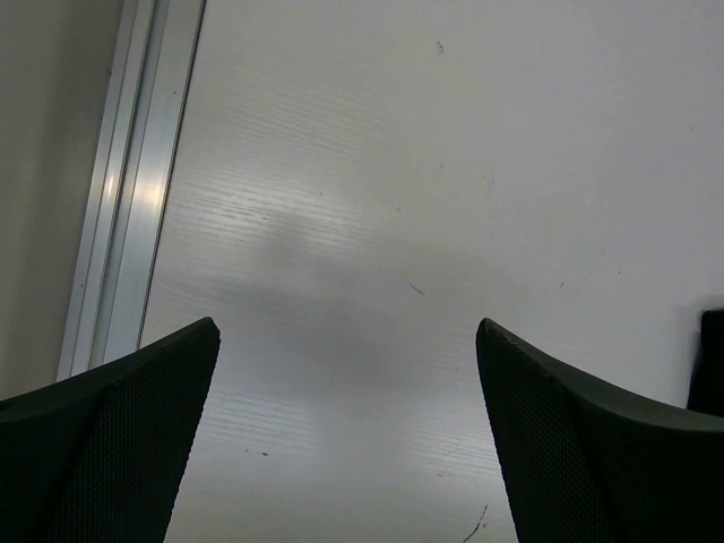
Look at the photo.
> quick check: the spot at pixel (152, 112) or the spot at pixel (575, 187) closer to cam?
The spot at pixel (152, 112)
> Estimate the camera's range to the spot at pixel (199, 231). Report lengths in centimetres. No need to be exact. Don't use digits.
Twenty-nine centimetres
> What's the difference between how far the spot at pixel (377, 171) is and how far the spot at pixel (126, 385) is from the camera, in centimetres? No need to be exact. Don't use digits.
Twenty-one centimetres
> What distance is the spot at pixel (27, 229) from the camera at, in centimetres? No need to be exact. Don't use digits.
Twenty-six centimetres
